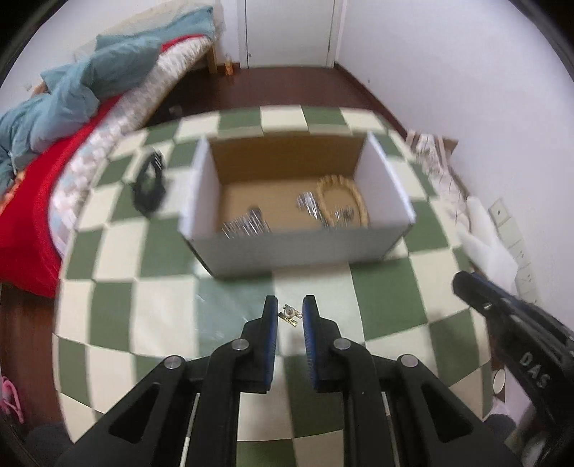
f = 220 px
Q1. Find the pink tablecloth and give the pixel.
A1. I don't see a pink tablecloth.

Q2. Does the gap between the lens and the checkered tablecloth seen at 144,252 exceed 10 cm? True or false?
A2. True

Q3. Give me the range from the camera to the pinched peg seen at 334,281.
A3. I don't see the pinched peg anywhere in the frame.

